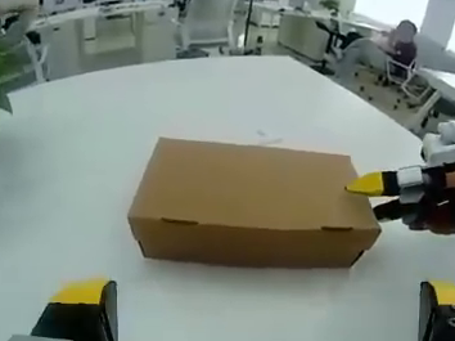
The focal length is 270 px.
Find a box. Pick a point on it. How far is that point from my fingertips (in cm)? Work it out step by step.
Where the fingertips would meet: at (257, 273), depth ≈ 12.4 cm
Box: at (220, 203), depth ≈ 30.9 cm
Ahead = object depth - fingertip depth = 30.9 - 12.4 = 18.5 cm
Right of the fingertips ≈ -4.6 cm
Down from the fingertips ≈ -0.9 cm
Straight-line distance = √(ahead² + right² + down²) = √(18.5² + (-4.6)² + (-0.9)²) = 19.1 cm
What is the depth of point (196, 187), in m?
0.32
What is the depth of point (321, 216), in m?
0.32
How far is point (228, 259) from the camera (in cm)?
33.3
